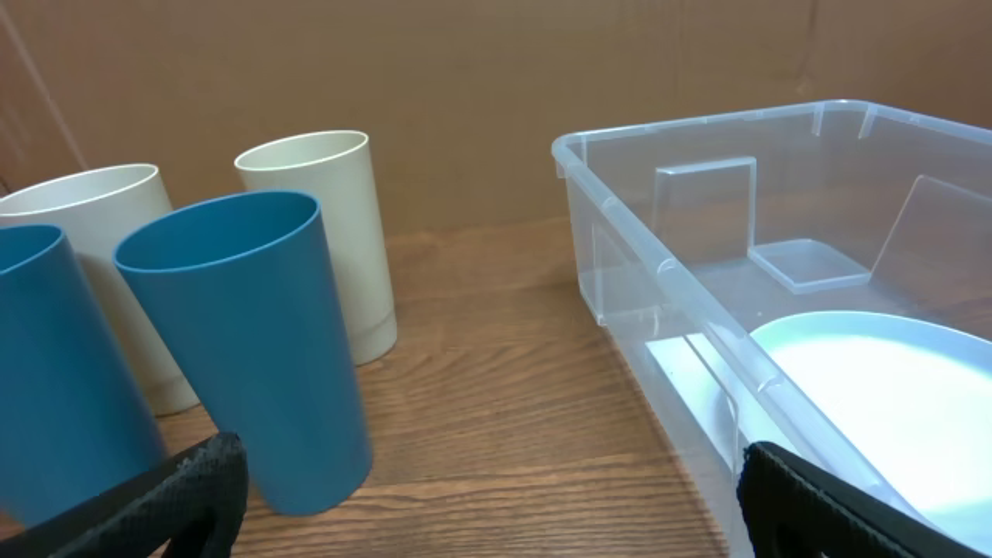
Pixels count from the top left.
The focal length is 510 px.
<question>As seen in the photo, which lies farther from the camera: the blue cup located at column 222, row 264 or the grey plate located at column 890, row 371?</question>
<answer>Farther: the grey plate</answer>
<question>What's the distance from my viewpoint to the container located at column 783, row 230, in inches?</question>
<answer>Roughly 19 inches.</answer>
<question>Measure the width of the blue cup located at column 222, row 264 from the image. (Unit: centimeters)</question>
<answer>Maybe 8 centimeters.</answer>
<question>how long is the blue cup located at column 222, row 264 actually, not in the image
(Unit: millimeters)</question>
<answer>I'd guess 177 millimeters.</answer>
